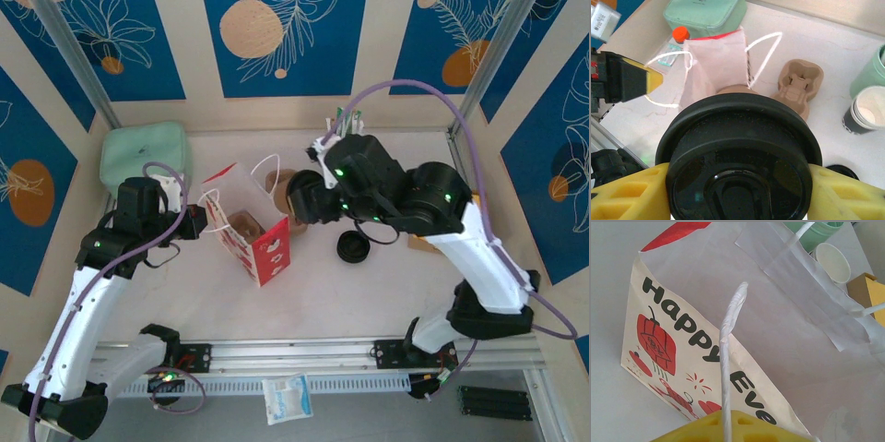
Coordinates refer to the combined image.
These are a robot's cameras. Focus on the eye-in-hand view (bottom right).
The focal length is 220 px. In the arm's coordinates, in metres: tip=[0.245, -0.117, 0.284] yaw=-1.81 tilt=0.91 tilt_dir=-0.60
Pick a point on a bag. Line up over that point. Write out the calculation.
Bag: pixel (685, 335)
Going straight down, the gripper lands at: (653, 427)
Gap right in the picture ≈ -0.013 m (measured parallel to the ground, though from here the point appears right of the landing spot)
Gap up in the picture ≈ 0.050 m
Picture right, in the arm's axes = (cos(yaw), sin(yaw)) = (cos(-1.81), sin(-1.81)) = (-0.237, -0.972)
Picture up, in the arm's axes = (-sin(yaw), cos(yaw)) = (0.972, -0.237)
Move = gap right × picture right + gap up × picture up = -0.013 × (-0.237, -0.972) + 0.050 × (0.972, -0.237) = (0.052, 0.001) m
Goal = tip + move = (0.245, -0.117) + (0.052, 0.001) = (0.297, -0.116) m
Distance to move = √(0.052² + 0.001²) = 0.052 m
Lined up before moving (within 0.02 m)? 0.052 ≥ 0.02, so no
